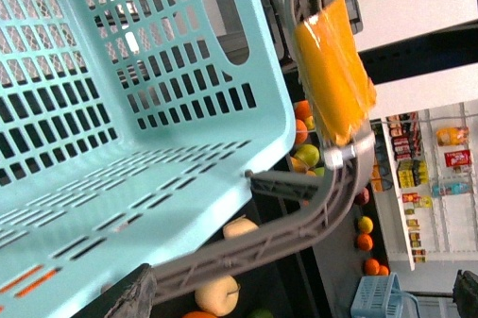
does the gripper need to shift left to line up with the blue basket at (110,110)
Yes
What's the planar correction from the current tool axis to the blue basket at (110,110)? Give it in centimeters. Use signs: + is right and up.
[-18, -5]
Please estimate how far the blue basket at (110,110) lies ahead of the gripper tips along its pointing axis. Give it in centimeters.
32
